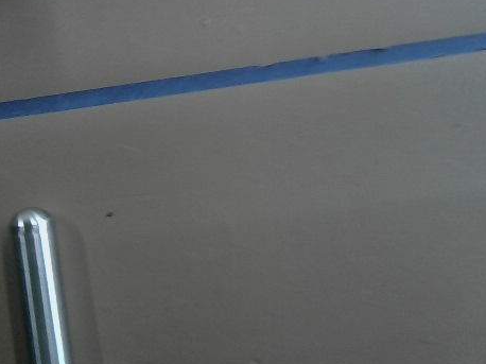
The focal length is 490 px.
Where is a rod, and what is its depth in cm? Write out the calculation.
Pixel: (31, 225)
Edge pixels: (27, 313), (62, 308)
Apparent span = sqrt((62 - 27)^2 + (313 - 308)^2) = 35 px
Real span: about 1.9 cm
Depth = focal length * real span / apparent span = 490 * 1.9 / 35 = 26.6 cm
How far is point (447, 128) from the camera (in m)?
0.271
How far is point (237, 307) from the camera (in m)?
0.277
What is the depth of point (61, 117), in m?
0.282
